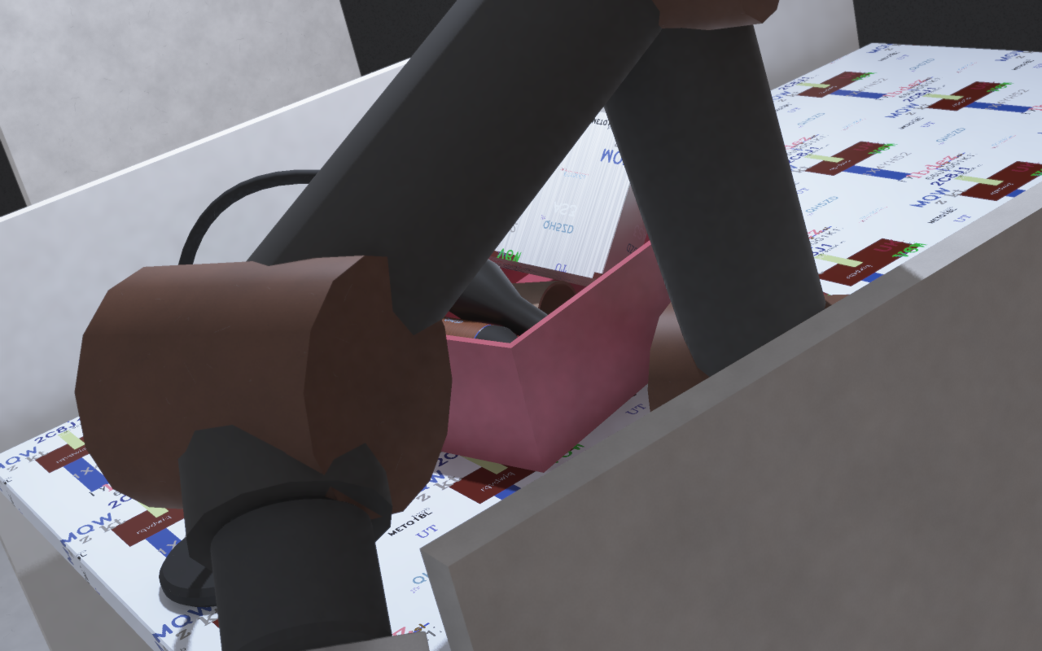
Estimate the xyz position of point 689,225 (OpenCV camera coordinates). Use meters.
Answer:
(0.087, -0.052, 0.726)

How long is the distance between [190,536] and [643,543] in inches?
7.04

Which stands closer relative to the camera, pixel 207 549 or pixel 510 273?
pixel 207 549

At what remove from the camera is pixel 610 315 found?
1.245 metres

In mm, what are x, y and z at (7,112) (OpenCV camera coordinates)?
(-935, -388, 2558)

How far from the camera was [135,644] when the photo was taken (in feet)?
5.520

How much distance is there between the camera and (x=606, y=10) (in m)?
0.616

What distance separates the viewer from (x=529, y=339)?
3.816 ft

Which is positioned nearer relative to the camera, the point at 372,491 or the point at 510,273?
the point at 372,491

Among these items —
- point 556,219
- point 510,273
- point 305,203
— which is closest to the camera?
point 305,203

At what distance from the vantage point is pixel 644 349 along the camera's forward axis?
1.289 meters

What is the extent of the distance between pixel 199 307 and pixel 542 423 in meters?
0.643

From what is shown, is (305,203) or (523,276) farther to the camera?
(523,276)

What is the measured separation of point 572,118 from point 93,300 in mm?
1072

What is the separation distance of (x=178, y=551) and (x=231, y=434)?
67.6 centimetres

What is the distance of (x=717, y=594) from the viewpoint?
59.4 centimetres

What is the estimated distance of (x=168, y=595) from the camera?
1.136m

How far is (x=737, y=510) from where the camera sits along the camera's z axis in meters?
0.590

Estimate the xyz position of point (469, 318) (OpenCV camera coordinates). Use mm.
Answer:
(-47, -6, 1274)

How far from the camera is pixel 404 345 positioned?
1.932 feet

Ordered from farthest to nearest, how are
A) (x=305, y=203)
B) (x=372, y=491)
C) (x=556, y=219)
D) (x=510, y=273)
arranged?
(x=510, y=273) > (x=556, y=219) > (x=305, y=203) > (x=372, y=491)

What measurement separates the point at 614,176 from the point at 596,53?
0.720 m

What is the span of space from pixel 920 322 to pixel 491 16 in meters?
0.236
